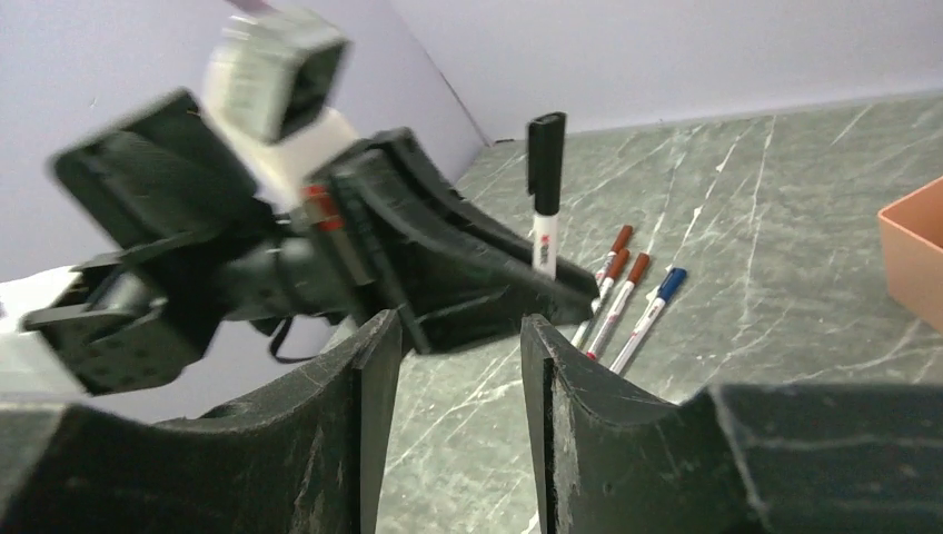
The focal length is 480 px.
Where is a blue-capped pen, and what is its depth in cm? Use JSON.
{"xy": [676, 277], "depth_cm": 48.5}
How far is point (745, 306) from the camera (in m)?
0.431
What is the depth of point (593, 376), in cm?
9.2
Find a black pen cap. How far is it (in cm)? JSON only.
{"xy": [548, 127], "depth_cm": 18.1}
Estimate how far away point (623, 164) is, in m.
0.681
